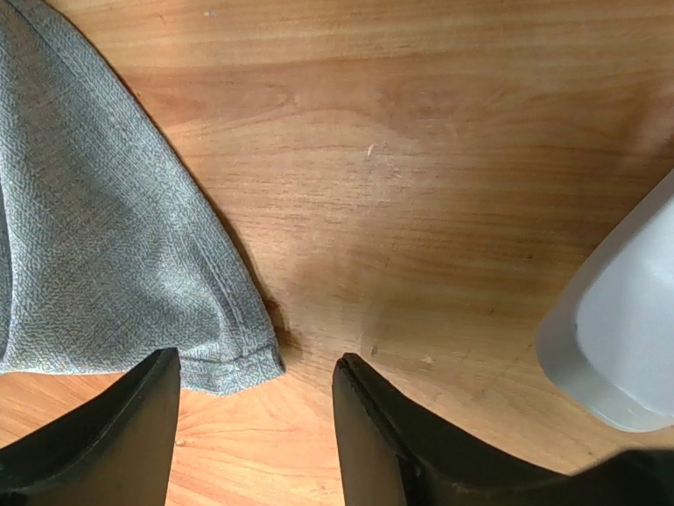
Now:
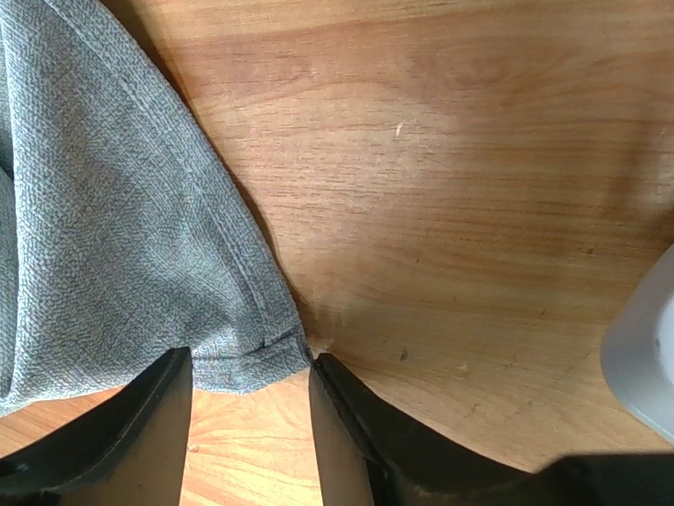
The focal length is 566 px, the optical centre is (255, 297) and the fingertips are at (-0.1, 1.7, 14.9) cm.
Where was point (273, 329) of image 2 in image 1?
[251, 341]
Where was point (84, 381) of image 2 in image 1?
[69, 368]
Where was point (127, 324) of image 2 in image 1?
[118, 330]
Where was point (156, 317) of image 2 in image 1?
[145, 327]
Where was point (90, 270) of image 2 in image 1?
[87, 272]
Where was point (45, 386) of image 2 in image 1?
[34, 364]
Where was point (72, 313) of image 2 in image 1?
[67, 304]
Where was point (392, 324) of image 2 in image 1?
[364, 322]
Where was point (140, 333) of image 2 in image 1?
[129, 340]
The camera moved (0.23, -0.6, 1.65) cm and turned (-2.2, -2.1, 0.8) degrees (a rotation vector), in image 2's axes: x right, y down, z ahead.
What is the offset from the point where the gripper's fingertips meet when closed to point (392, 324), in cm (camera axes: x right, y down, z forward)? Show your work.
Match in image 1: (364, 322)
Lens distortion: small
Corrected for the turn = (364, 322) rotated by (2.2, 2.1, -0.8) degrees = (386, 299)
Shift in y = 299 - 324 = -25 px
Pixels from centre = 299 - 297 = 2 px
Depth = (focal length * move down - pixels from centre * move ahead) / shift = (566 * (-0.6) - 2 * 1.65) / (-25) = (-339.6 - 3.3) / (-25) = -342.9 / (-25) = 13.7 cm
Right of the camera = (x - centre x) * depth / focal length = (392 - 255) * 13.7 / 566 = 3.3 cm
Down from the camera = (y - centre y) * depth / focal length = (324 - 297) * 13.7 / 566 = 0.7 cm
From the fingertips = (right, down, depth) - fingertips = (3.3, 0.7, 13.7) - (-0.1, 1.7, 14.9) = (3.4, -1.0, -1.2) cm
Would closing now pinch that exact spot? maybe
